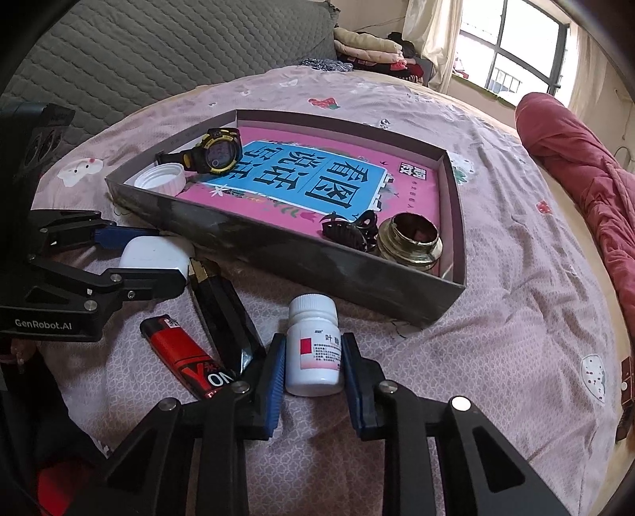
The scene depth at point (423, 185) is 8.6 inches.
Seen from the camera, of point (349, 105) and point (147, 206) the further one is point (349, 105).
A straight line from point (467, 97) to point (352, 229) would be 114.5 inches long.
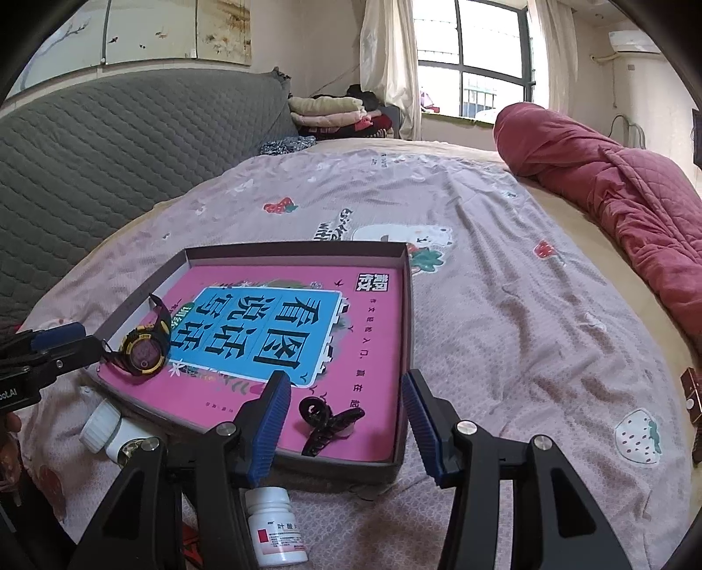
The scene depth at point (537, 268) is 11.2 inches.
Seen from the camera, of point (327, 111) and point (244, 176) the further one is point (327, 111).
A straight line from point (327, 111) to point (363, 137) would be 12.6 inches long.
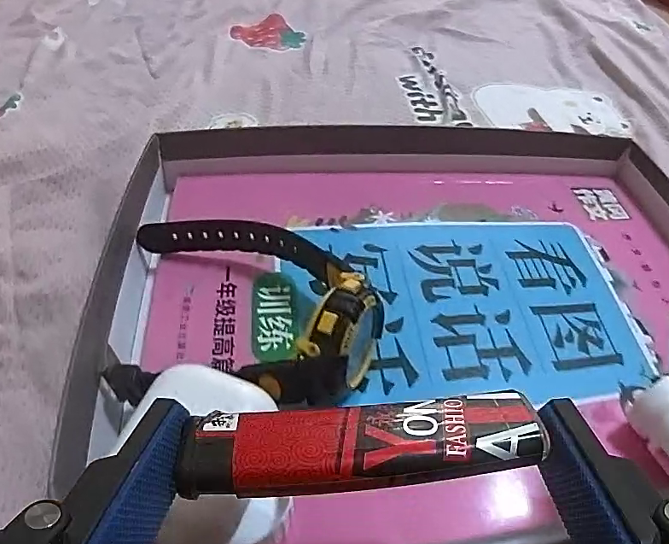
The scene depth at point (630, 175) is 12.0 inches.
Seen from the camera, of point (320, 431) and point (154, 102) the further one is point (154, 102).
A straight line from point (321, 207) to point (630, 175) would be 8.1 inches long.
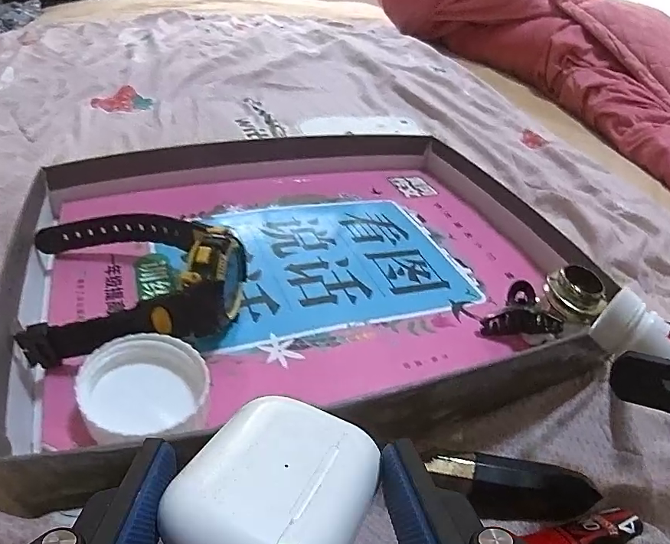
The scene depth at point (450, 233) is 12.1 inches.
Seen from the camera, of point (53, 267) and point (150, 126) the further one is point (150, 126).
A straight line from point (403, 463) to point (450, 233) would be 8.8 inches long.
